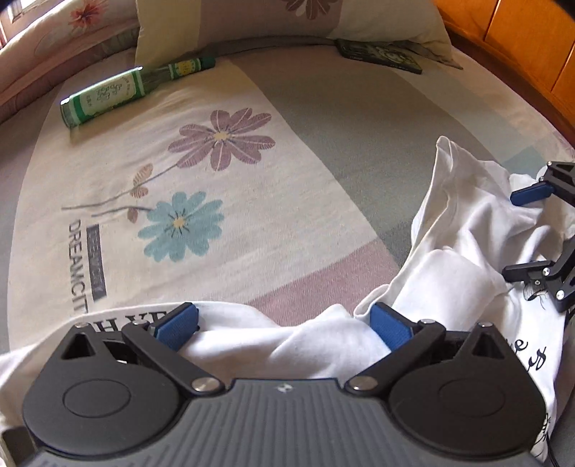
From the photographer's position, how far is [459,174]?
206 mm

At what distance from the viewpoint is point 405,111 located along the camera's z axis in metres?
0.300

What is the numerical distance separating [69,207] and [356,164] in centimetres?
29.7

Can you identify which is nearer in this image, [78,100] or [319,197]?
[319,197]

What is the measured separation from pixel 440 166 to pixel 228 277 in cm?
20.1

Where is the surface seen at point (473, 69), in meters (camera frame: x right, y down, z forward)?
(0.487, -0.447, 0.451)

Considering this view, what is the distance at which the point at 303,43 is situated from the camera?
0.383 meters

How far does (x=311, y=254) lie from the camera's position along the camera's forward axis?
0.197m

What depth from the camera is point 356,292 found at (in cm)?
18.2

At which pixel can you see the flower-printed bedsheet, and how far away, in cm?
(306, 108), 28.6 cm

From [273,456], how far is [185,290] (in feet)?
0.519

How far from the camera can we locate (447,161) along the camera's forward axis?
0.205 m

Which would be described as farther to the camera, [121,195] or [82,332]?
[121,195]

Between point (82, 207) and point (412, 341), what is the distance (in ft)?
0.945

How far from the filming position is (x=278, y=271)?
19.0cm

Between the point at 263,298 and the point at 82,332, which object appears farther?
the point at 263,298

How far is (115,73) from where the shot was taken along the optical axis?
360 millimetres

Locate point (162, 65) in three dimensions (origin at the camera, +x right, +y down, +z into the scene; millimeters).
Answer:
(-190, -275, 318)
